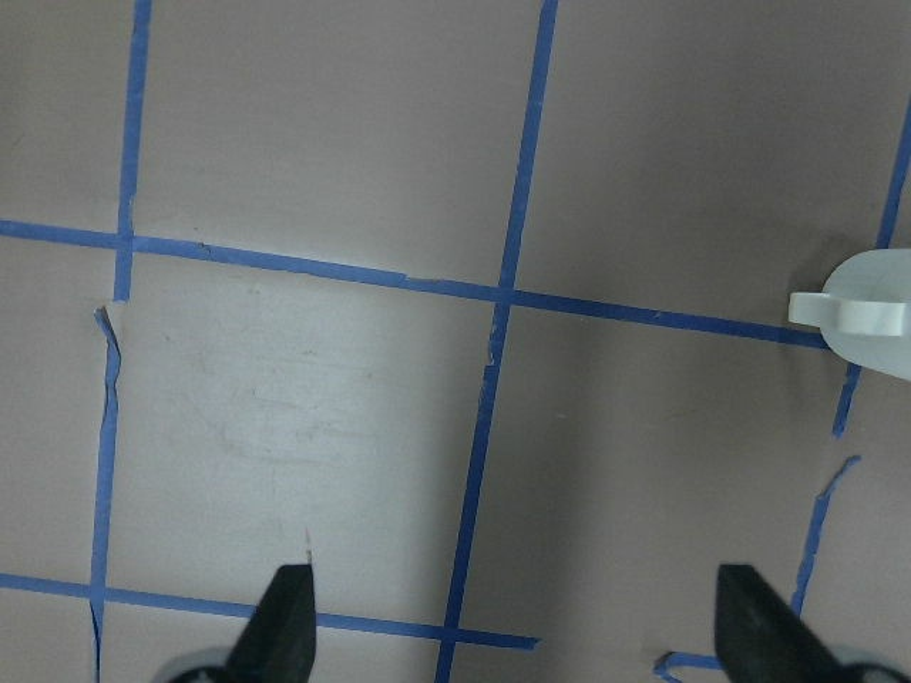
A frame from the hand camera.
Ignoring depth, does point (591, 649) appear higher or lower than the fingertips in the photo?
lower

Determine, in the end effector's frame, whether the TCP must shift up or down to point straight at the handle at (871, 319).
up

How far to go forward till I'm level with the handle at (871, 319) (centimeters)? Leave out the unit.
20.2

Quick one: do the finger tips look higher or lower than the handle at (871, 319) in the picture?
lower

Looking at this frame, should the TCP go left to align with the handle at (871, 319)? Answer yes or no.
no

